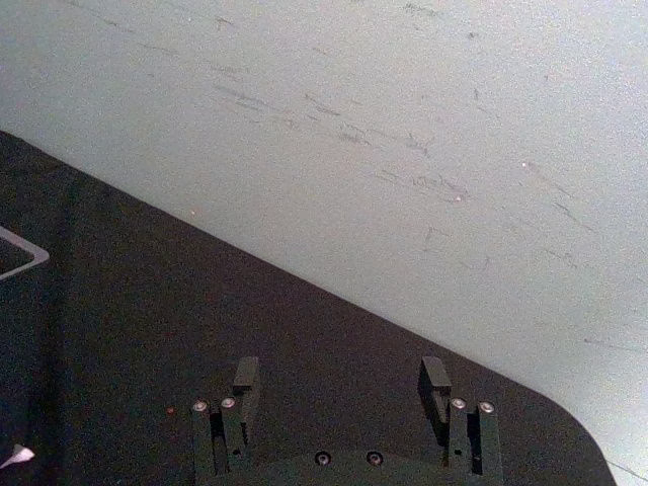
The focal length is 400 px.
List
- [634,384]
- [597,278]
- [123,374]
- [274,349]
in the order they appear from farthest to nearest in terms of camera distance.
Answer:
[634,384] > [597,278] > [274,349] > [123,374]

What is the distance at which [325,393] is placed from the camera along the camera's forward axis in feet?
1.046

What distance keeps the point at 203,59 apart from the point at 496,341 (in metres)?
0.425

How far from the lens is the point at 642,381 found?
1.297 ft

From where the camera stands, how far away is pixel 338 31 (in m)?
0.359

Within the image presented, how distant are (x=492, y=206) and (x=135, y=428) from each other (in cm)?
34.1

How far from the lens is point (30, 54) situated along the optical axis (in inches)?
18.03

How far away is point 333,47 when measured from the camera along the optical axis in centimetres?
36.5

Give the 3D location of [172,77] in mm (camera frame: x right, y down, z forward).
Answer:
(-158, -176, 419)

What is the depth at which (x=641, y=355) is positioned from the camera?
387 millimetres

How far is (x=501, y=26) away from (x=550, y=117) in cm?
8.6

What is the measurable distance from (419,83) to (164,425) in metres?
0.337

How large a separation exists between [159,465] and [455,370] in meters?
0.286

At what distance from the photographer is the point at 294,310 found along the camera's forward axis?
1.295ft

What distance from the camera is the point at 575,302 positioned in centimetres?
38.6

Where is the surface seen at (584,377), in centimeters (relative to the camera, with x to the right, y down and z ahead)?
(27.3, 13.9, 41.0)

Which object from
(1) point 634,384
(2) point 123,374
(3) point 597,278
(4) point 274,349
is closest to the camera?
(2) point 123,374

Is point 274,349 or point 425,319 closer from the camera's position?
point 274,349

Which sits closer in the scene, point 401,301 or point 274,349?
point 274,349

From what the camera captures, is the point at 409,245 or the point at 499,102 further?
the point at 409,245

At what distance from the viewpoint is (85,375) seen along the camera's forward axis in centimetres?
26.1

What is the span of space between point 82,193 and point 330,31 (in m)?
0.317

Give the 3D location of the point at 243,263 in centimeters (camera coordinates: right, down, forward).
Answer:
(-8.5, 2.2, 43.5)
